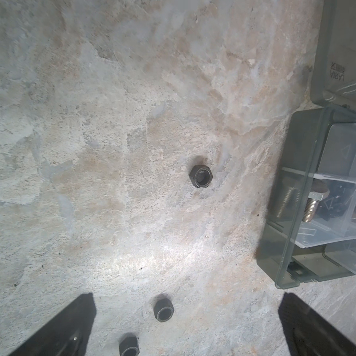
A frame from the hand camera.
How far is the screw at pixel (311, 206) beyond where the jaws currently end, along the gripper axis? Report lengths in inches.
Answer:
6.0 in
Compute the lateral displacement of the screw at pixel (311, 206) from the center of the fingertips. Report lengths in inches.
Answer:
Right 6.3 in
